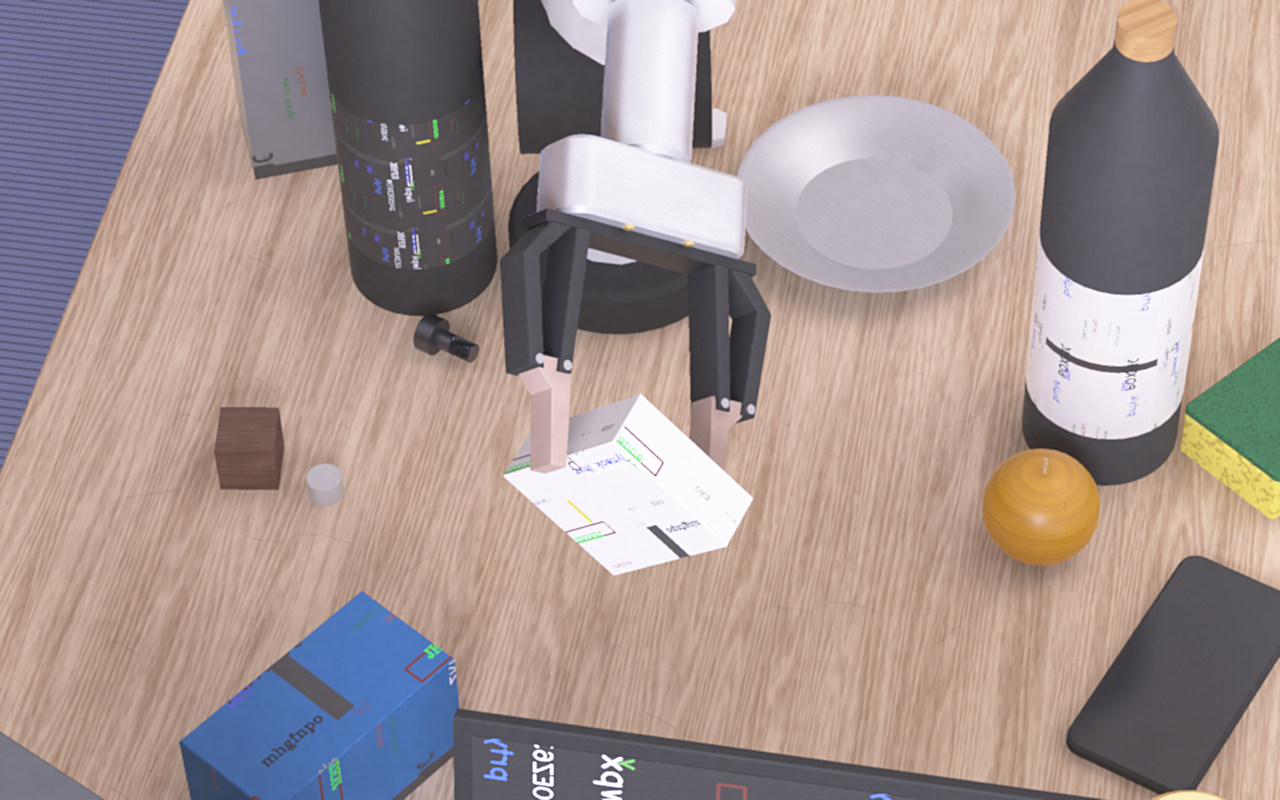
- Distance of the surface at (347, 772) from the lens (meters)? Digits only.
= 1.75
- closer to camera: the bottle near (1120, 254) or the surface at (1016, 11)?
= bottle near (1120, 254)
- What distance is there between the bolt near (440, 338) and the plate near (876, 193) (meters)? Digits only.
= 0.29
- Can you tell me whether the bolt near (440, 338) or the surface at (685, 537) is closer to the camera?
= surface at (685, 537)
- From the camera's point of view, which is nearer: the plate near (876, 193) or the box near (634, 488)?
= box
- Give me the range from the camera to the surface at (311, 685). Answer in meters. Digits only.
= 1.76
